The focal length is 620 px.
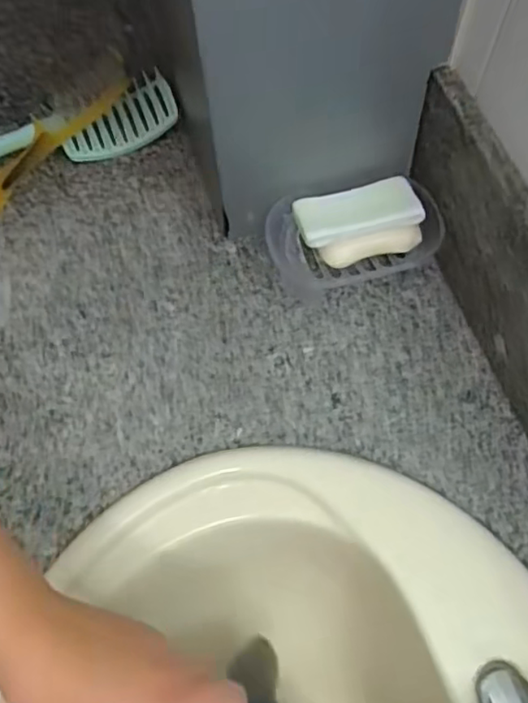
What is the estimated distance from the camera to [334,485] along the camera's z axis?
494mm

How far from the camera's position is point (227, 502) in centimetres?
48.8

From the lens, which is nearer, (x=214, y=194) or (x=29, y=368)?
(x=29, y=368)

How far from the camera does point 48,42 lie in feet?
1.981

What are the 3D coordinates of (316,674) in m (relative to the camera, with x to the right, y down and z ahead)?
(0.045, 0.280, 0.539)

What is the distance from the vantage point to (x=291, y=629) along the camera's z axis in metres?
0.530

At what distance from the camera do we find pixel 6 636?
0.998ft

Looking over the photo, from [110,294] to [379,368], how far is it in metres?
0.255

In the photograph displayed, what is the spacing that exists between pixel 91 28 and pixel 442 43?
337mm

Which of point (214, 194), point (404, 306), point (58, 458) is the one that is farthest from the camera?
point (214, 194)

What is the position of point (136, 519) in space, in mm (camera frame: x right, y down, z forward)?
(-97, 127, 475)

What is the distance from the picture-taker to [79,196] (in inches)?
24.73

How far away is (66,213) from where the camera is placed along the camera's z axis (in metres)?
0.618

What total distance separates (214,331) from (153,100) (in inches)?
10.67

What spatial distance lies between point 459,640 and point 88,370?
1.193 ft

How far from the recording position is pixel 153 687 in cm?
31.5

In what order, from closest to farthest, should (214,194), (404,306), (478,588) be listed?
(478,588)
(404,306)
(214,194)

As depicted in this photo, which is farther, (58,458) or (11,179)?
(11,179)

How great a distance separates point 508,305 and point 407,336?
0.334 ft

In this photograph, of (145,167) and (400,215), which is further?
(145,167)

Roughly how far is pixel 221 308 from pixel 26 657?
33.6cm

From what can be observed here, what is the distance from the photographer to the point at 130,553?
47.1 cm

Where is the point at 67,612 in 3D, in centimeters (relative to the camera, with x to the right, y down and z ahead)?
(-10.1, 13.4, 32.3)
